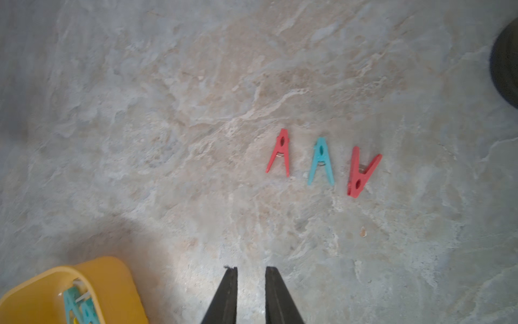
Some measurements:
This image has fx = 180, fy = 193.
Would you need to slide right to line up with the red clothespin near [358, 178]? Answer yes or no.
yes
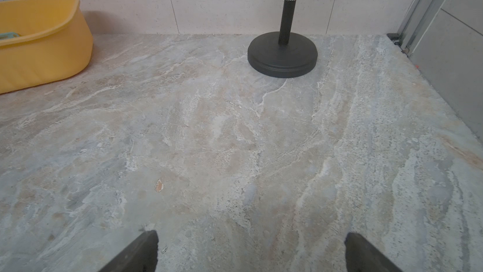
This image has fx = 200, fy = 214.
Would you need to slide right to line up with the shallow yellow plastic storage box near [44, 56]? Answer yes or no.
no
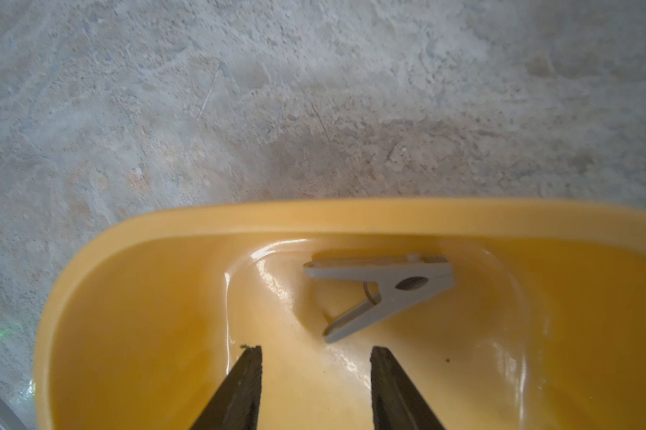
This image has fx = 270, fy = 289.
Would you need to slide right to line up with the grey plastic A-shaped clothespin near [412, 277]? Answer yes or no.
yes
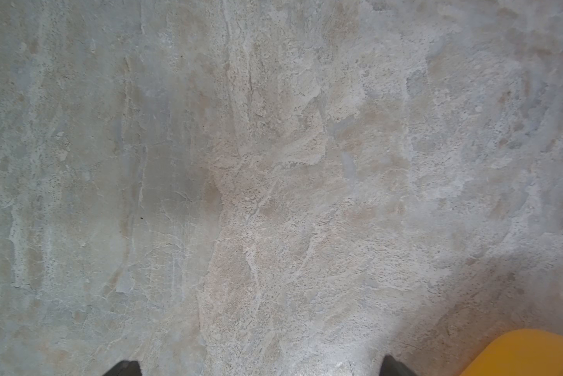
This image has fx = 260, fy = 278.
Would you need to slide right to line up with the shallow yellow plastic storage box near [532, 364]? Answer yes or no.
yes
